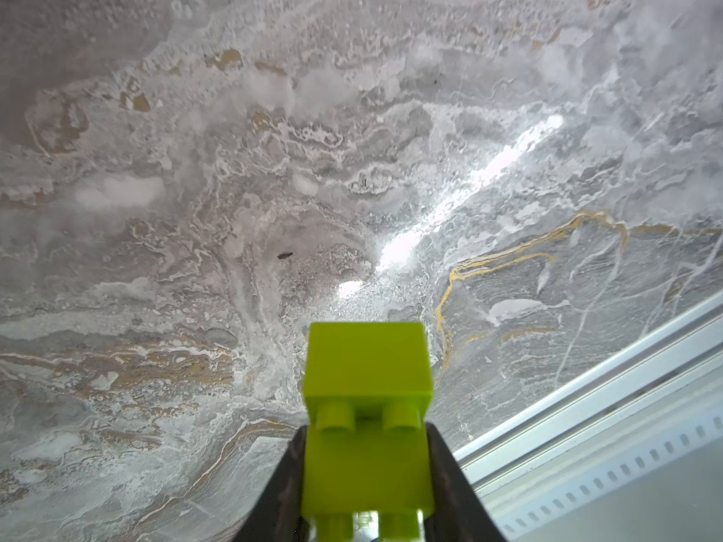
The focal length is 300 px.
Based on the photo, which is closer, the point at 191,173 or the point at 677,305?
the point at 191,173

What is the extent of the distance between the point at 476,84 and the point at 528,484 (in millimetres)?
257

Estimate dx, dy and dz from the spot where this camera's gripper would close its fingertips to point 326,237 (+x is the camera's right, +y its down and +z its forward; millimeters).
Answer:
(-17, -63, 37)

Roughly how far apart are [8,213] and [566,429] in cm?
31.3

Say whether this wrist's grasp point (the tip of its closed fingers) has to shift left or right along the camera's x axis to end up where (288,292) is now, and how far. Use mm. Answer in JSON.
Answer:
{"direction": "left", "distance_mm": 36}

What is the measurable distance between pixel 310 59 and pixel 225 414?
17.1cm

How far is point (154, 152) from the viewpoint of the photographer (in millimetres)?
114

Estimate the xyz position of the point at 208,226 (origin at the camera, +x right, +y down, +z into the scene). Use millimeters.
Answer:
(-63, -18, 127)

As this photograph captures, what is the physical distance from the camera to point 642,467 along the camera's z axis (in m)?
0.225

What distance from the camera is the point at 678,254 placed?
0.149 meters

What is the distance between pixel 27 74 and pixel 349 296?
13.4cm

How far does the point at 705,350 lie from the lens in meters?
0.182

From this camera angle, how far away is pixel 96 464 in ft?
0.608

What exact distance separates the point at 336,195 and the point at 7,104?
0.114 meters

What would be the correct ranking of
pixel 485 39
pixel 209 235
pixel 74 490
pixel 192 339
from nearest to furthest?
pixel 485 39
pixel 209 235
pixel 192 339
pixel 74 490

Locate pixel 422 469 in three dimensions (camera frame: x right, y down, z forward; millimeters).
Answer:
(15, 45, 74)

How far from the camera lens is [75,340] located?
0.147 metres

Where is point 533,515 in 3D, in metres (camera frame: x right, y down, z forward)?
(0.138, 0.184, 0.244)

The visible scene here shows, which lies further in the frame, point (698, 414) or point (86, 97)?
point (698, 414)

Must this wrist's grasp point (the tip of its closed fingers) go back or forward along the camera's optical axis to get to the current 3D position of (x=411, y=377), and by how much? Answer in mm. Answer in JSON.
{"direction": "back", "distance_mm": 20}

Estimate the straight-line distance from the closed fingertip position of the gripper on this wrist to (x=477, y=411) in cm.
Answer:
12.1

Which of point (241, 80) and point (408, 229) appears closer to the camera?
point (241, 80)

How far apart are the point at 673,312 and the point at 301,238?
205mm

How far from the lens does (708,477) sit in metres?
0.239

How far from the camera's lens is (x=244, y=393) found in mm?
169

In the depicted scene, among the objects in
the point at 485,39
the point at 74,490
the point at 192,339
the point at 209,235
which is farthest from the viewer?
the point at 74,490

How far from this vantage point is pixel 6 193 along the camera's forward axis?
11.7 centimetres
